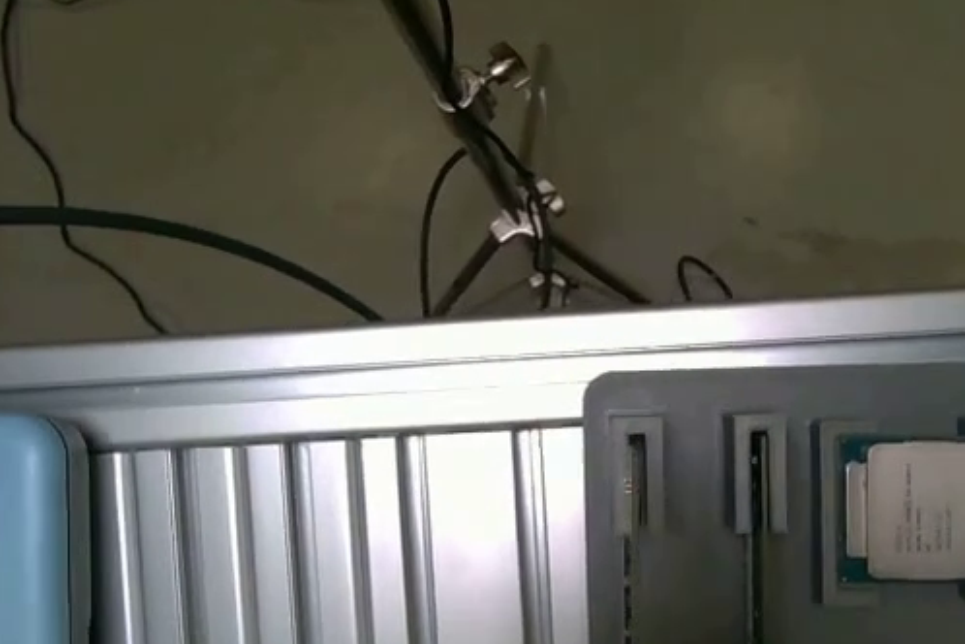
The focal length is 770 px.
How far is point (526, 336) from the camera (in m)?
0.259
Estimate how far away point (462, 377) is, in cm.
26.1
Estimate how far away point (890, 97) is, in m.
1.095
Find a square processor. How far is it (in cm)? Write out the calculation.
Location: (929, 503)
Edges: (927, 441), (927, 580)
Size in pixels = 580 − 441 = 139 px
Physical size ≈ 4.3 cm
Depth = focal length × physical size ÷ size in pixels = 770 × 4.3 ÷ 139 = 23.8 cm
